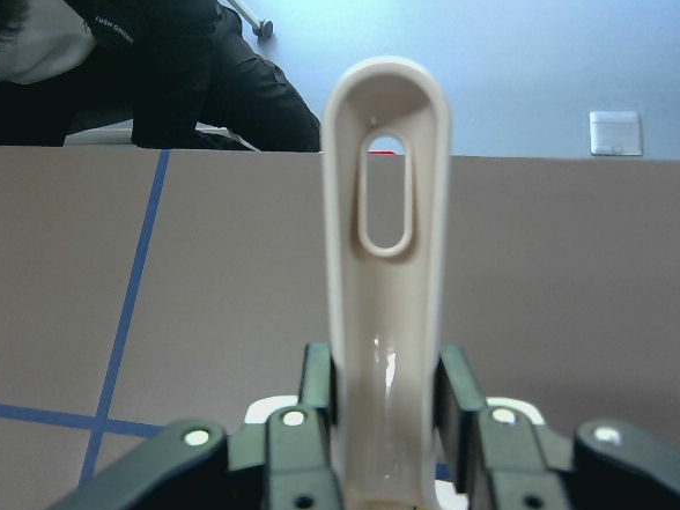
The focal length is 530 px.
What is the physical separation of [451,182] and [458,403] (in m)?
0.316

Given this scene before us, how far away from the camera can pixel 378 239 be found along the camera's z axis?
40.9 cm

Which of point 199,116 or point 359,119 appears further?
point 199,116

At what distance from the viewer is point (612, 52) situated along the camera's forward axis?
1.532 metres

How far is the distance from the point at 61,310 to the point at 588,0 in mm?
1763

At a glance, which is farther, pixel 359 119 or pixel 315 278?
pixel 315 278

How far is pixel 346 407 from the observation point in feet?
0.479

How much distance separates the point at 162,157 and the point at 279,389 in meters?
0.233

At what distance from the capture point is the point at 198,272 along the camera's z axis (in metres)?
0.430

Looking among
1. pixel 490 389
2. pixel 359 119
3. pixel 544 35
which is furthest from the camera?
pixel 544 35

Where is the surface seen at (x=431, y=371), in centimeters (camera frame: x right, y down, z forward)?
(2.4, 3.1, 14.2)

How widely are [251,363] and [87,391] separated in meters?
0.130

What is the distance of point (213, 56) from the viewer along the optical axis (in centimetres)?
88.2

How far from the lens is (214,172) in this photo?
45.9cm

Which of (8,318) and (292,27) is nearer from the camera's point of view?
(8,318)

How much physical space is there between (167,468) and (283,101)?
0.964m

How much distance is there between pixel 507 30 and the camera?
1649mm

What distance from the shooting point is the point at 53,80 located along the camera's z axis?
0.814 meters

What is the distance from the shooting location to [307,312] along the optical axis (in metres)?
0.402

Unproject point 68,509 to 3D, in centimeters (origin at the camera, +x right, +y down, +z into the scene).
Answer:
(-4.2, 3.9, 8.2)

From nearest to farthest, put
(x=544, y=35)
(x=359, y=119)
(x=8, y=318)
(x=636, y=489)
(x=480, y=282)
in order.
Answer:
(x=636, y=489), (x=359, y=119), (x=480, y=282), (x=8, y=318), (x=544, y=35)

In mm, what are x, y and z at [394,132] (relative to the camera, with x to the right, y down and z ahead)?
(15, -34, 146)

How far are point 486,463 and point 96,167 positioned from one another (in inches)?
18.74
